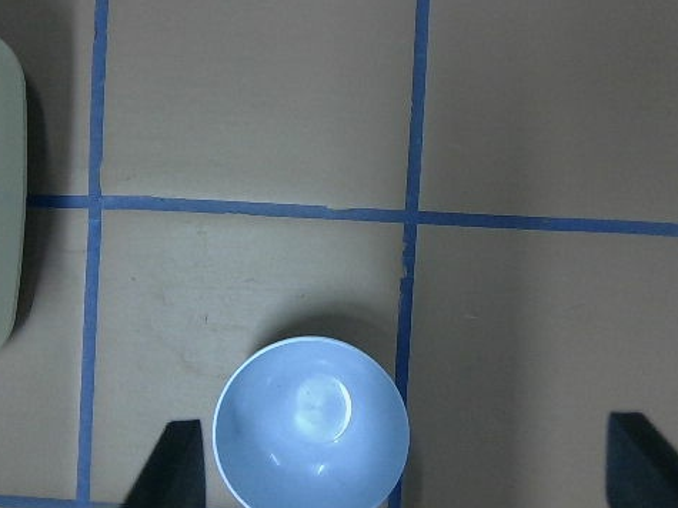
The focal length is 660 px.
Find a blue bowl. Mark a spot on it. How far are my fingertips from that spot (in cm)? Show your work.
Where the fingertips would meet: pixel (400, 431), depth ≈ 16.0 cm
Blue bowl: pixel (311, 423), depth ≈ 50.8 cm
Ahead = object depth - fingertip depth = 50.8 - 16.0 = 34.8 cm
Right of the fingertips ≈ -4.1 cm
Down from the fingertips ≈ 11.8 cm
Distance = √(ahead² + right² + down²) = √(34.8² + (-4.1)² + 11.8²) = 37.0 cm
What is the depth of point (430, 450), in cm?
51.2
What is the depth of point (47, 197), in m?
0.503
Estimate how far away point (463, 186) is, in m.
0.500
